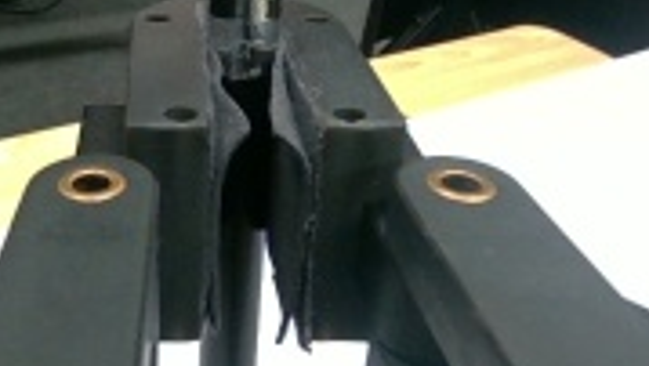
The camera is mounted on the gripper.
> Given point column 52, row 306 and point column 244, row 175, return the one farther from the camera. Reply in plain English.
Point column 244, row 175 lies farther out.
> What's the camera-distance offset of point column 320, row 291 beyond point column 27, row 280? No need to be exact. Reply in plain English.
Around 0.03 metres, I think.
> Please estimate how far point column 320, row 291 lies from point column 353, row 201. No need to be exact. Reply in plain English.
About 0.01 metres.
